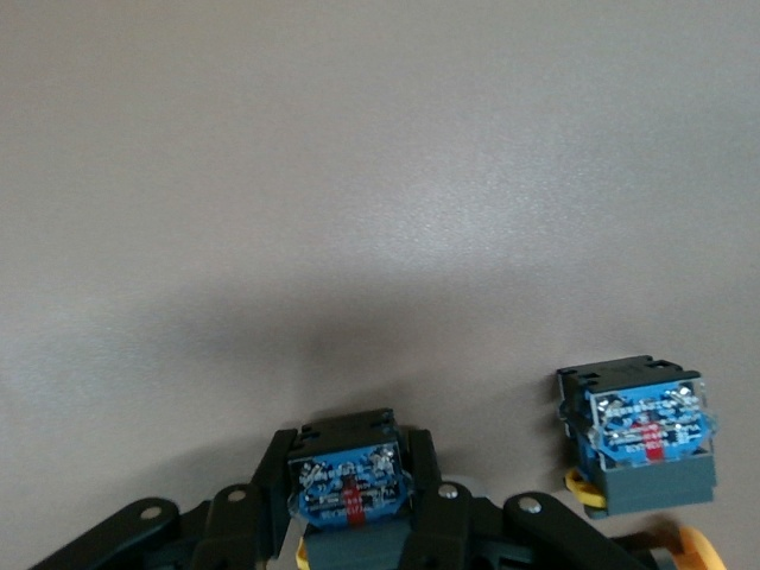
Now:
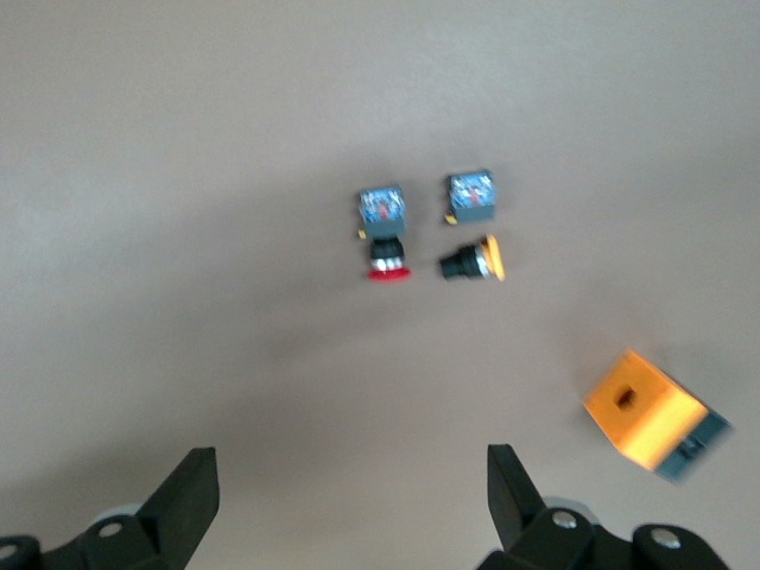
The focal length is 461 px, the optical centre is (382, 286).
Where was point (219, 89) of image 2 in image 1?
[21, 202]
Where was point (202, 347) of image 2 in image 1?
out of view
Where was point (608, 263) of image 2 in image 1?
out of view
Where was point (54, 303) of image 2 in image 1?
out of view
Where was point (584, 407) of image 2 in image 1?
out of view
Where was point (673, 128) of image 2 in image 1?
out of view
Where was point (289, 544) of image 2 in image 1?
out of view
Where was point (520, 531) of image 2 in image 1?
on the gripper
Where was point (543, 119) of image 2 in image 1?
out of view
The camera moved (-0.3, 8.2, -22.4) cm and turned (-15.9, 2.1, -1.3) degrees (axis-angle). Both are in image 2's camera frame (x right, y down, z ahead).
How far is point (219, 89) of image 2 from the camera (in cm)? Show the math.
Match in image 1: (21, 202)
Lens distortion: small
Without the rotation = (21, 202) rotated by (15.9, -2.1, 1.3) degrees = (-42, 44)
Disparity in x = -42 - 219 = -261 px
Pixels from centre = -42 - 382 = -424 px
Depth = (focal length · move right - pixels from centre · move ahead) / disparity = (461 · (-0.3) - (-424) · (-22.4)) / (-261) = (-138.3 - 9497.6) / (-261) = -9635.9 / (-261) = 36.9 cm
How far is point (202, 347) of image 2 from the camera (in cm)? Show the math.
Match in image 1: out of view, so can't triangulate
Depth ≈ 43.7 cm
